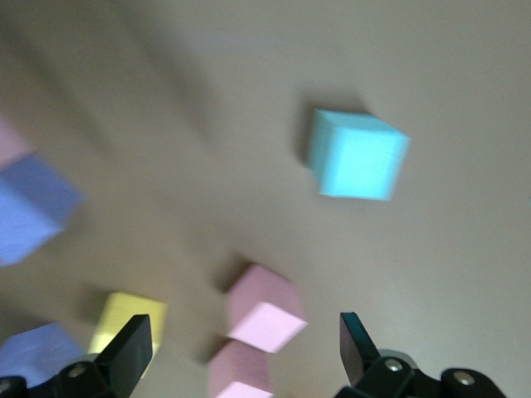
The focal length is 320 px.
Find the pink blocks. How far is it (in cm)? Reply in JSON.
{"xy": [265, 308], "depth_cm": 33.0}
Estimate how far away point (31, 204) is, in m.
0.249
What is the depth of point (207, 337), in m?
0.429
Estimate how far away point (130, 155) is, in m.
0.294
